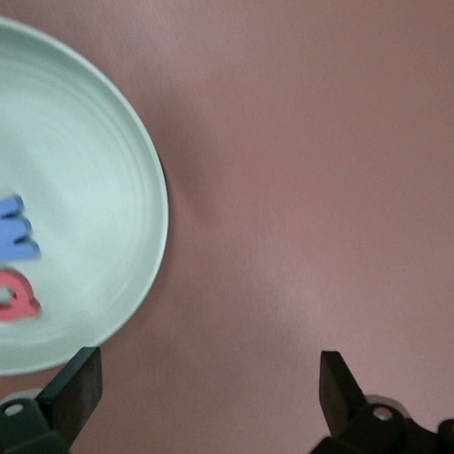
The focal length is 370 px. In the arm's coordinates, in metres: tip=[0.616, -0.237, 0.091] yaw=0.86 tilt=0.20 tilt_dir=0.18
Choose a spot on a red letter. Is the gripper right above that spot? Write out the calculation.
Red letter: at (22, 305)
Spot straight below the gripper: (198, 289)
Offset right in the image ≈ -0.110 m
Offset up in the image ≈ 0.003 m
Image right, in the arm's axes = (cos(yaw), sin(yaw)) = (cos(0.86), sin(0.86)) = (0.652, 0.758)
Image up, in the arm's axes = (-sin(yaw), cos(yaw)) = (-0.758, 0.652)
Move = offset right × image right + offset up × image up = -0.110 × (0.652, 0.758) + 0.003 × (-0.758, 0.652) = (-0.074, -0.081) m
Goal = tip + move = (0.616, -0.237) + (-0.074, -0.081) = (0.542, -0.318) m
Length of the move = √((-0.074)² + (-0.081)²) = 0.110 m
Lined up (within 0.02 m)? 0.110 ≥ 0.02, so no
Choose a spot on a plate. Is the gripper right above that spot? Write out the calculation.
Plate: at (26, 123)
Spot straight below the gripper: (198, 289)
Offset right in the image ≈ -0.096 m
Offset up in the image ≈ 0.113 m
Image right, in the arm's axes = (cos(yaw), sin(yaw)) = (cos(0.86), sin(0.86)) = (0.652, 0.758)
Image up, in the arm's axes = (-sin(yaw), cos(yaw)) = (-0.758, 0.652)
Move = offset right × image right + offset up × image up = -0.096 × (0.652, 0.758) + 0.113 × (-0.758, 0.652) = (-0.148, 0.001) m
Goal = tip + move = (0.616, -0.237) + (-0.148, 0.001) = (0.468, -0.236) m
Length of the move = √((-0.148)² + 0.001²) = 0.148 m
Lined up (within 0.02 m)? 0.148 ≥ 0.02, so no
